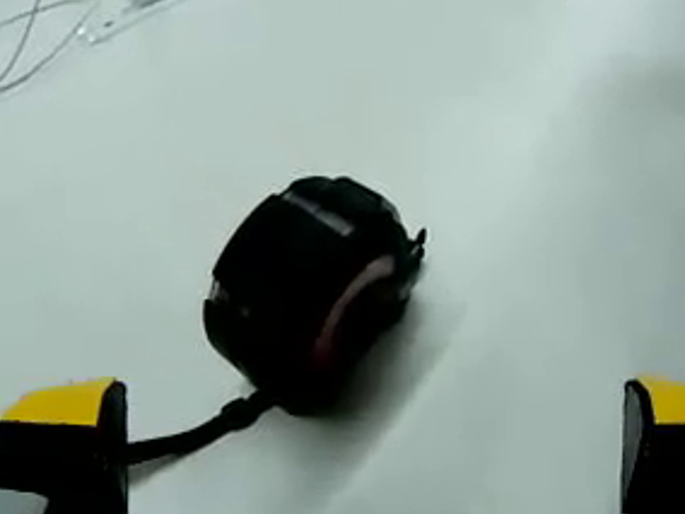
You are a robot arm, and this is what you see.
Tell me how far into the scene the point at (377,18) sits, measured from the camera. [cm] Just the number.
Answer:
44
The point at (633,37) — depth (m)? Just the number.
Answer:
0.41
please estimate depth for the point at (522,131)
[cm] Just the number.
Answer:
32
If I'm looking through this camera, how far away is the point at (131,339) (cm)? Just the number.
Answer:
24
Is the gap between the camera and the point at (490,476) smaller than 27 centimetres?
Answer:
Yes.
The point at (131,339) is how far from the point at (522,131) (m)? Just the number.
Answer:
0.27
